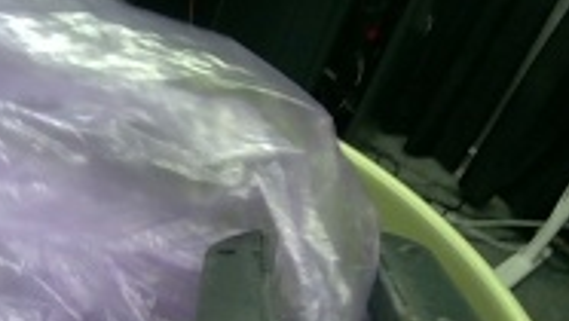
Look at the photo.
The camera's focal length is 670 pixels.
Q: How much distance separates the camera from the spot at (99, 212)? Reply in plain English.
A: It's roughly 5.3 inches from the lens.
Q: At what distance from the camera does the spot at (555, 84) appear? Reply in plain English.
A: 75.8 inches, roughly.
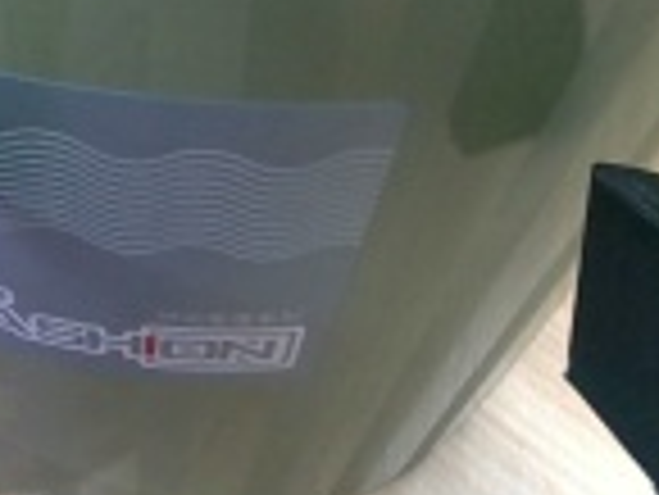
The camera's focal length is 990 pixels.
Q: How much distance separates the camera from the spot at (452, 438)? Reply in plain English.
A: It's roughly 8.1 inches from the lens.
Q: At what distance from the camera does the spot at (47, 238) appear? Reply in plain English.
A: 3.7 inches, roughly.
